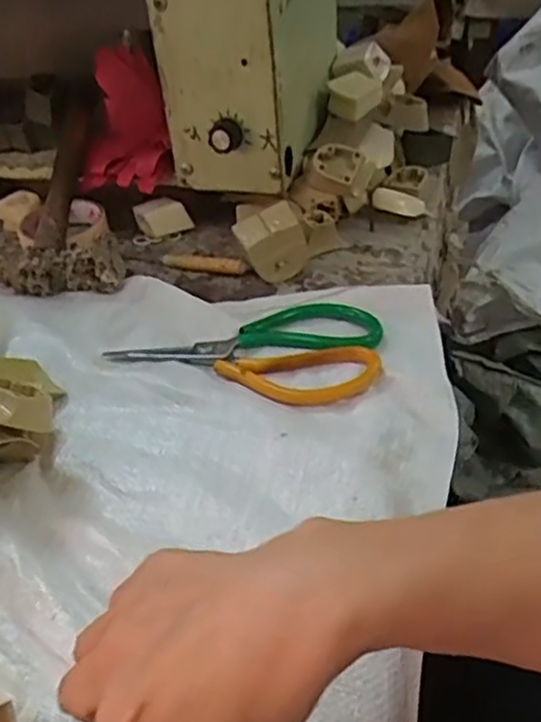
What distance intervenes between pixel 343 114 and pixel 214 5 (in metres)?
0.168

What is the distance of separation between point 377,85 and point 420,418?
360mm

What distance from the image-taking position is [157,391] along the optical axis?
0.468 m

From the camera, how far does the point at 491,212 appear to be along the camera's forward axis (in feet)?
3.726

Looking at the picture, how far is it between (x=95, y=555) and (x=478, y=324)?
70.5 cm

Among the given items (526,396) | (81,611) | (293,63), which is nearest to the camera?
(81,611)

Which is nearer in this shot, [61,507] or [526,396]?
[61,507]

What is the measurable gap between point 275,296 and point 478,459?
1.660 ft

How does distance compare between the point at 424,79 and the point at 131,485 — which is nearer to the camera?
the point at 131,485

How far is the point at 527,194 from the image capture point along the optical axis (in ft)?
3.370

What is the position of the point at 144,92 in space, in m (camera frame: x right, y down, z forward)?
(-0.119, -0.247, 0.671)

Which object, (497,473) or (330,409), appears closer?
(330,409)

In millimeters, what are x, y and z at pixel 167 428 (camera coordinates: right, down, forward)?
(-65, 44, 439)

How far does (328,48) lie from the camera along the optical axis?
70.3 centimetres

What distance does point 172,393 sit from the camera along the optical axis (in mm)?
464

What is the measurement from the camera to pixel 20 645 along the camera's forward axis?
1.065 ft

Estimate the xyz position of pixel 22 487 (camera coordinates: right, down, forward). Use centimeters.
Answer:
(-14.8, 7.6, 40.7)

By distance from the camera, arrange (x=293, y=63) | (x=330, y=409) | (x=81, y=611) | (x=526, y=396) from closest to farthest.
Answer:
1. (x=81, y=611)
2. (x=330, y=409)
3. (x=293, y=63)
4. (x=526, y=396)

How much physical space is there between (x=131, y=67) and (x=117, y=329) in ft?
0.957

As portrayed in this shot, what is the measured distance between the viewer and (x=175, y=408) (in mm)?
454

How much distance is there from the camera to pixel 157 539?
36.9 cm

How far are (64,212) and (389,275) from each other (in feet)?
0.957

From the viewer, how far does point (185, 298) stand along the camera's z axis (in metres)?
0.541
